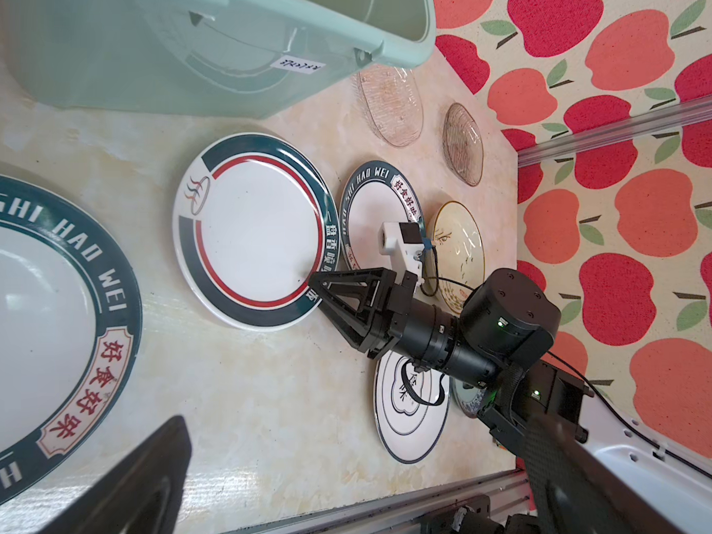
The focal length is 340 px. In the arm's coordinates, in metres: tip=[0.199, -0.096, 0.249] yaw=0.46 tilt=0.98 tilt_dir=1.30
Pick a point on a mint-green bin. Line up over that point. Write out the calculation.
Mint-green bin: pixel (138, 27)
Where the gripper would land: (135, 358)
Gap right in the image ≈ -0.045 m
Gap up in the image ≈ 0.152 m
Image right, in the arm's axes = (cos(yaw), sin(yaw)) = (cos(0.46), sin(0.46)) = (0.896, 0.444)
Image up, in the arm's axes = (-sin(yaw), cos(yaw)) = (-0.444, 0.896)
Move = gap right · image right + gap up · image up = -0.045 · (0.896, 0.444) + 0.152 · (-0.444, 0.896) = (-0.108, 0.116) m
New position = tip + move = (0.199, -0.096) + (-0.108, 0.116) = (0.091, 0.020) m
Length of the move = √((-0.108)² + 0.116²) = 0.158 m
Already lined up (within 0.02 m)? 0.158 ≥ 0.02, so no
